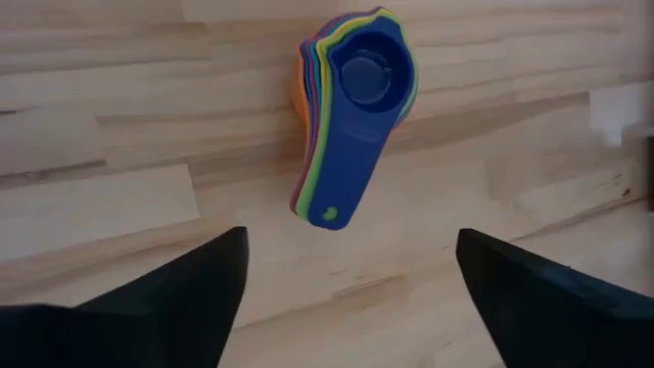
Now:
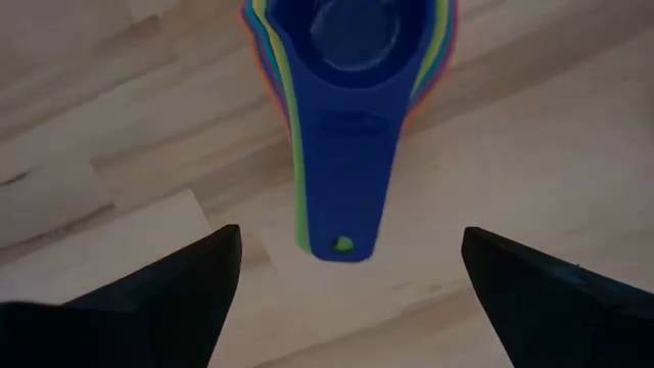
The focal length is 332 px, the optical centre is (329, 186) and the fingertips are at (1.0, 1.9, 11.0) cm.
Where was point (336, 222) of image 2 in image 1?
[332, 196]
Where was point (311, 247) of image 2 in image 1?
[307, 213]
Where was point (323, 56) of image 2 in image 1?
[347, 89]
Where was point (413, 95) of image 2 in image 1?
[394, 125]
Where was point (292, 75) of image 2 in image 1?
[332, 94]
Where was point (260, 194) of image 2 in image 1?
[246, 180]
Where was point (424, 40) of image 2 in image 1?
[405, 95]
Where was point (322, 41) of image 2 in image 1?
[347, 79]
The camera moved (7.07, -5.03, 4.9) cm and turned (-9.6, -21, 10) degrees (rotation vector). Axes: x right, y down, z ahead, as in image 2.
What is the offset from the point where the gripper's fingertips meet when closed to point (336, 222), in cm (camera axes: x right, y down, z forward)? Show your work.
Match in image 1: (332, 196)
Lens distortion: small
Without the rotation = (332, 196) rotated by (9.6, 21, -10) degrees = (457, 126)
Parallax in x = 457 - 336 = 121 px
Pixels from centre = 457 - 329 = 128 px
Depth = (focal length × move right - pixels from centre × move ahead) / parallax = (332 × 7.07 - 128 × 4.9) / 121 = (2347.24 - 627.2) / 121 = 1720.04 / 121 = 14.2 cm
Right of the camera = (x - centre x) × depth / focal length = (336 - 329) × 14.2 / 332 = 0.3 cm
Down from the camera = (y - centre y) × depth / focal length = (222 - 186) × 14.2 / 332 = 1.5 cm
Offset = (right, down, depth) - fingertips = (0.3, 1.5, 14.2) - (1.0, 1.9, 11.0) = (-0.7, -0.4, 3.2) cm
Would the fingertips close on that exact spot? no
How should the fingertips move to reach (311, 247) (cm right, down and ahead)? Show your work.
Match in image 1: (307, 213)
Lens distortion: small
Without the rotation = (307, 213) rotated by (9.6, 21, -10) degrees = (432, 149)
Parallax in x = 432 - 311 = 121 px
Pixels from centre = 432 - 329 = 103 px
Depth = (focal length × move right - pixels from centre × move ahead) / parallax = (332 × 7.07 - 103 × 4.9) / 121 = (2347.24 - 504.7) / 121 = 1842.54 / 121 = 15.2 cm
Right of the camera = (x - centre x) × depth / focal length = (311 - 329) × 15.2 / 332 = -0.8 cm
Down from the camera = (y - centre y) × depth / focal length = (247 - 186) × 15.2 / 332 = 2.8 cm
Offset = (right, down, depth) - fingertips = (-0.8, 2.8, 15.2) - (1.0, 1.9, 11.0) = (-1.8, 0.9, 4.2) cm
Would the fingertips close on that exact spot? no
